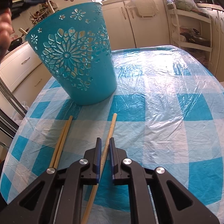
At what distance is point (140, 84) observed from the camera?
0.667 ft

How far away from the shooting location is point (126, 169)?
7.3 cm

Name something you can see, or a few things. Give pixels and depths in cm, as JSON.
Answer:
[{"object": "blue-and-white checked table", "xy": [165, 112], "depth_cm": 14.8}, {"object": "turquoise cut-out basket", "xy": [78, 60], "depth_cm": 13.1}, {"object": "pale chopstick", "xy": [111, 127], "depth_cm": 15.3}]

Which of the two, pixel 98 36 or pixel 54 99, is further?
pixel 54 99

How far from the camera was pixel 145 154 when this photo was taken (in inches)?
4.64

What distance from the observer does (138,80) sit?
0.700 ft

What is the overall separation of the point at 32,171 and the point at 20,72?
1187 mm

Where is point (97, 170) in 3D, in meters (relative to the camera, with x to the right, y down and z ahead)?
(-0.011, 0.045, 0.072)

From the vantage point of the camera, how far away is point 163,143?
120 mm

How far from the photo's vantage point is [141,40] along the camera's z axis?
90.0cm

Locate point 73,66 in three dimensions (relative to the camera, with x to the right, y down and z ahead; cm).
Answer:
(-5.5, -6.6, 13.6)

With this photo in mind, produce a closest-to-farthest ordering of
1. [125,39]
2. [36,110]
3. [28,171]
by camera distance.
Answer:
[28,171] < [36,110] < [125,39]

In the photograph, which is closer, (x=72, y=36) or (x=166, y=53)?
(x=72, y=36)

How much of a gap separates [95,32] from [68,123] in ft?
0.509

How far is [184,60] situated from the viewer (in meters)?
0.226

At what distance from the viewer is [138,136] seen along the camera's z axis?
0.447ft

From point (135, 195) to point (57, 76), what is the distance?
0.181m

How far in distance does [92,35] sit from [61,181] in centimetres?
16.5
